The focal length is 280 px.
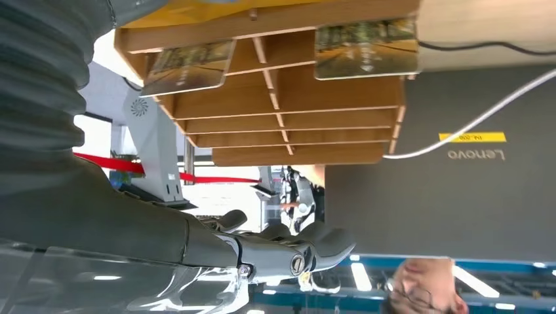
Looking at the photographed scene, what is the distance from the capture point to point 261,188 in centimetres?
371.9

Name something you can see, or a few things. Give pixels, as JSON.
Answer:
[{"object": "rack", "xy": [281, 118]}]

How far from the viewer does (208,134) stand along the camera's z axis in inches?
12.21

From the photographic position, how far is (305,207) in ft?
6.529
